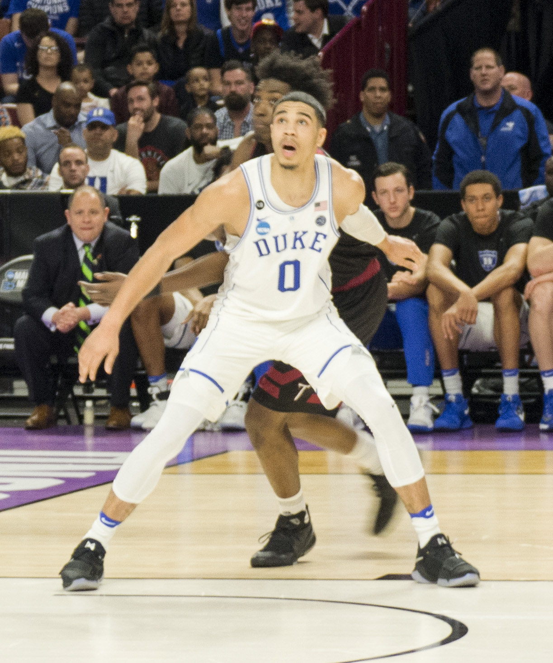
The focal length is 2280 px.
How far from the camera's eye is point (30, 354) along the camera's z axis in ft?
50.0

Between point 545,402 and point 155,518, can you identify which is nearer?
point 155,518

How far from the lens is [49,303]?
1517 centimetres

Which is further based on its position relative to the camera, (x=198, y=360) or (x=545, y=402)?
(x=545, y=402)

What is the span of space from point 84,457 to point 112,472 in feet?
3.67

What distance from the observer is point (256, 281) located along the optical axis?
7.23 meters

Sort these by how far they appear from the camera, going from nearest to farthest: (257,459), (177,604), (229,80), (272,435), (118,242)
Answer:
(177,604)
(272,435)
(257,459)
(118,242)
(229,80)

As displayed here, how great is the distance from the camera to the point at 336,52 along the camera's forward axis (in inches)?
787

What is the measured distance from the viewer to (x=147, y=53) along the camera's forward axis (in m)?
20.3

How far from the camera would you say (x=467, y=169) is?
1756 cm

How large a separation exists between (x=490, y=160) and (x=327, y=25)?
399cm

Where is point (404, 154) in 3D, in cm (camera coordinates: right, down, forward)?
(100, -140, 1791)

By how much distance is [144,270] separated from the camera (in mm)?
7148

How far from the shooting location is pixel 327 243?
23.9ft

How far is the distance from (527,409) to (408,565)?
26.9 feet

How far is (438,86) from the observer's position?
2187 cm

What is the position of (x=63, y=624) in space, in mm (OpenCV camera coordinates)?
(-558, 770, 5977)

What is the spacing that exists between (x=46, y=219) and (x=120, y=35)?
18.2 ft

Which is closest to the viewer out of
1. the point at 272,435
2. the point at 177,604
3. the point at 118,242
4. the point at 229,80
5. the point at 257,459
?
the point at 177,604

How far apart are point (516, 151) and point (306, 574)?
33.7 ft

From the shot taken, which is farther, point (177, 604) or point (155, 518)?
point (155, 518)

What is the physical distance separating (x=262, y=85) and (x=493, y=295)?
6411 millimetres

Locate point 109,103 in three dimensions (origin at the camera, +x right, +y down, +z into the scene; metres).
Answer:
(-1.51, -2.06, 20.59)
